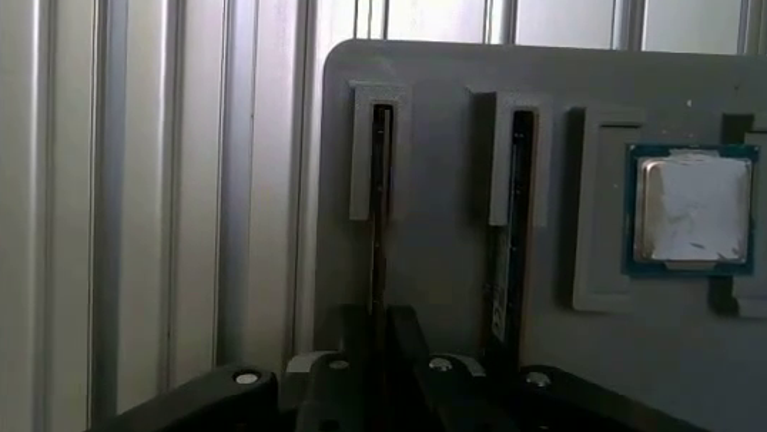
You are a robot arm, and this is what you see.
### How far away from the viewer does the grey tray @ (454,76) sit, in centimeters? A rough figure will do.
16 centimeters

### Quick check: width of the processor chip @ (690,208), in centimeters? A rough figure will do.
3 centimeters

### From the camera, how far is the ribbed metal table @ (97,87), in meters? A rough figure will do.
0.17 meters

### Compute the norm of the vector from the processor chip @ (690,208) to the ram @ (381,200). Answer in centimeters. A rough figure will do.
9 centimeters

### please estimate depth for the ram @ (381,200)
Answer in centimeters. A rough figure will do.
16 centimeters

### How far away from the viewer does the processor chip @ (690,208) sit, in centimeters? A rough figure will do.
16 centimeters

